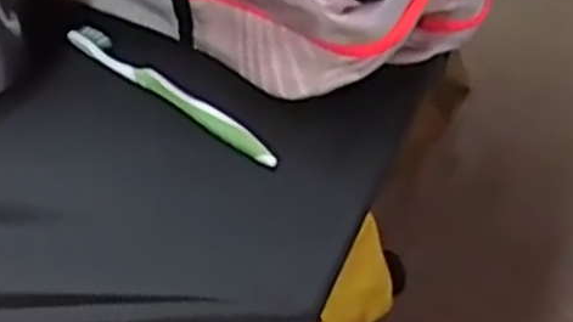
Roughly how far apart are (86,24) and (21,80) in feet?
0.202

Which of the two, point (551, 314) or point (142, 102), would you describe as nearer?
point (142, 102)

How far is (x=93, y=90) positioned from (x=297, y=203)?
16.6 cm

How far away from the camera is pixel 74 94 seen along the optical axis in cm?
58.1

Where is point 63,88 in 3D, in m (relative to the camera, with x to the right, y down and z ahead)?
(-0.155, -0.051, 0.585)

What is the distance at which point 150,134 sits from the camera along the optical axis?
1.831ft

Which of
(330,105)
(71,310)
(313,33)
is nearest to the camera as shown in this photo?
(71,310)

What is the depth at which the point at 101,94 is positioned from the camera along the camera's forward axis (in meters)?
0.580

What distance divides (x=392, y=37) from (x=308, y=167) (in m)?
0.100

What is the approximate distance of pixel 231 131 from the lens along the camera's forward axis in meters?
0.551

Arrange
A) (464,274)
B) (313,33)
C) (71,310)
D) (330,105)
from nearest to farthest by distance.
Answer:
(71,310) → (313,33) → (330,105) → (464,274)

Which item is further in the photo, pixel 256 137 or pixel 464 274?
pixel 464 274

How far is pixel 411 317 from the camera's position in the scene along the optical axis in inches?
53.54

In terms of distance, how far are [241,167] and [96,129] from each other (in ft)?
0.330

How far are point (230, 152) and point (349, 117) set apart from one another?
0.090 m

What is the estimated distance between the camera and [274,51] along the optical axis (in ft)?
1.818

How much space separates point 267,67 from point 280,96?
0.022 m

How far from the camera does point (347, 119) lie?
583 mm

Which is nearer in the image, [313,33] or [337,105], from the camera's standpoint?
[313,33]

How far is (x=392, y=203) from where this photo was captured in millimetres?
1401

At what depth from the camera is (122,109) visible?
572 millimetres

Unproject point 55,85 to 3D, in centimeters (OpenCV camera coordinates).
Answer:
(-16.2, -5.3, 58.7)

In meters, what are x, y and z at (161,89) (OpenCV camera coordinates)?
(-0.085, -0.049, 0.575)
